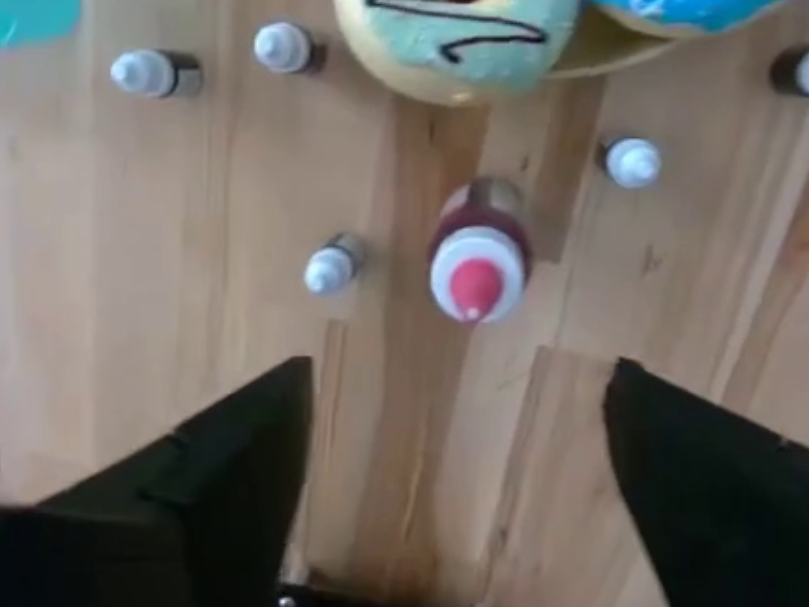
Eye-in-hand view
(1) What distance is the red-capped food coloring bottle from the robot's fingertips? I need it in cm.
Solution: about 6.7 cm
